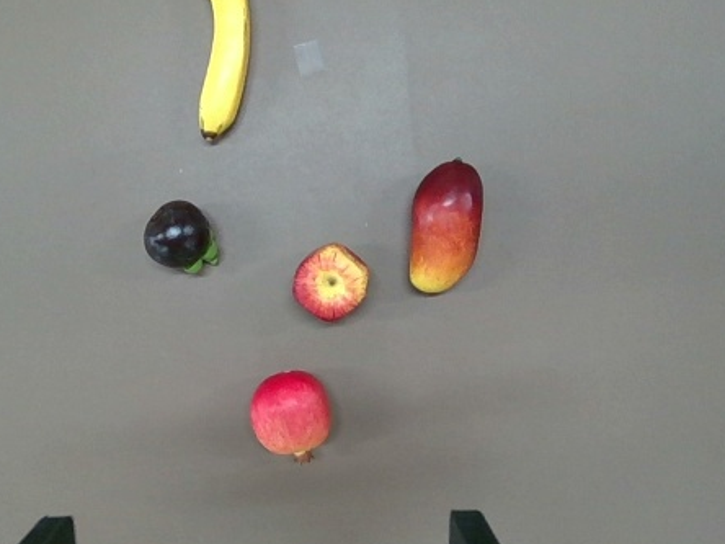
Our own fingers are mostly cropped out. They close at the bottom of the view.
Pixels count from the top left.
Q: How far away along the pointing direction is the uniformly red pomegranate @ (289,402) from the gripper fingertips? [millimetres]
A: Estimated 403 millimetres.
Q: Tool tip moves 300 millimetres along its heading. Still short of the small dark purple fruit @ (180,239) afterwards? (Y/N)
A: Y
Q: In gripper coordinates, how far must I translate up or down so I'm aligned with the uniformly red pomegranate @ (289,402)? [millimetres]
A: Move the gripper 77 millimetres down.
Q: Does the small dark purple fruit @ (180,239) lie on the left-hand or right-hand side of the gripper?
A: Left, that's it.
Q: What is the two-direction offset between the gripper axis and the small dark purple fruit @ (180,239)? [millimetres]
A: The gripper should go 104 millimetres left and 70 millimetres up.
